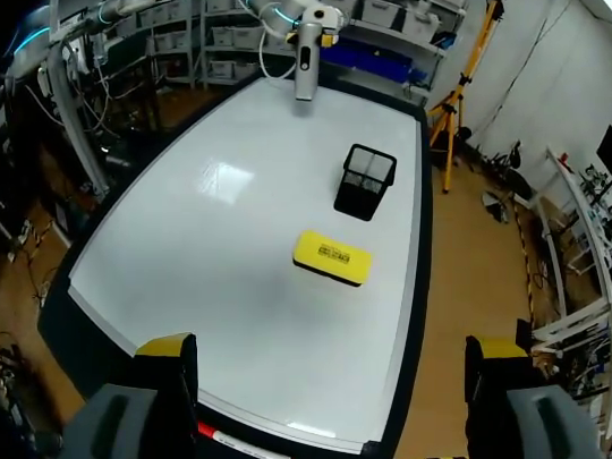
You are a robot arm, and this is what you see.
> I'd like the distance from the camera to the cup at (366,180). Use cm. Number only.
34.0
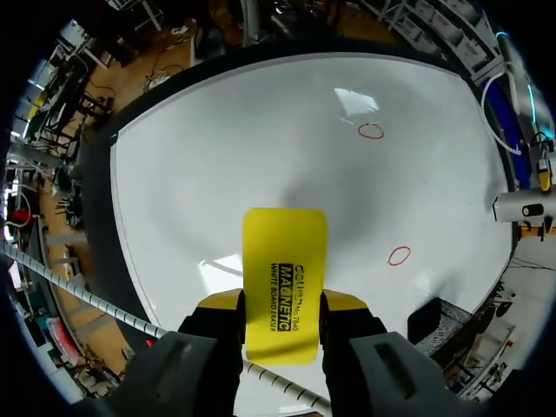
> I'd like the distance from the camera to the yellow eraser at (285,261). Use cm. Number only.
9.3
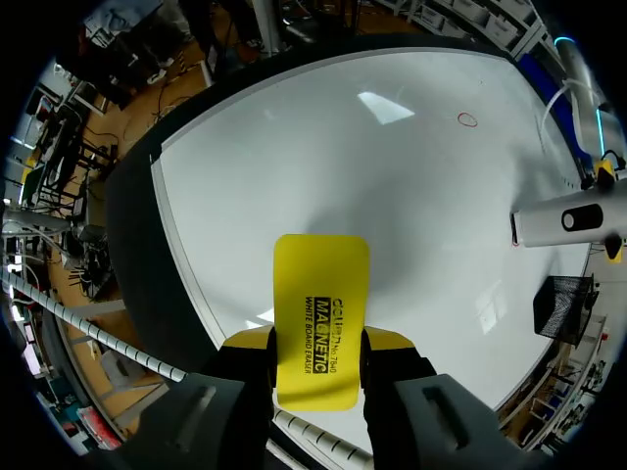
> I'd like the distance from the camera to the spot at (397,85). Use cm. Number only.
18.8
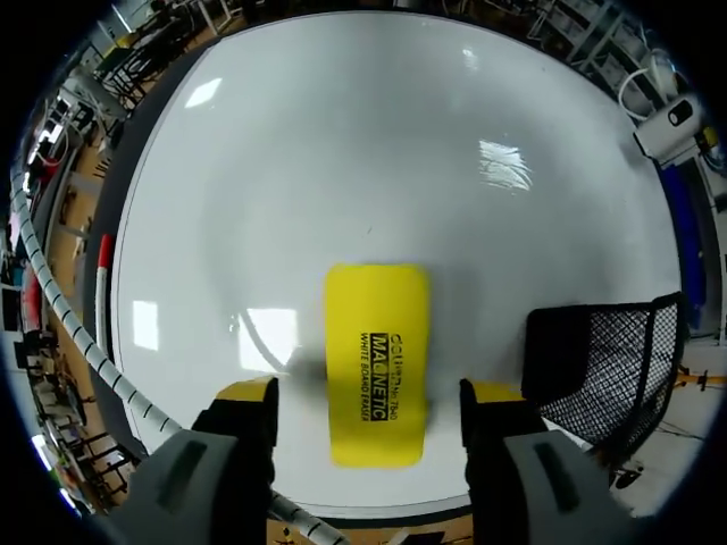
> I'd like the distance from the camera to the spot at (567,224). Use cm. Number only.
14.4
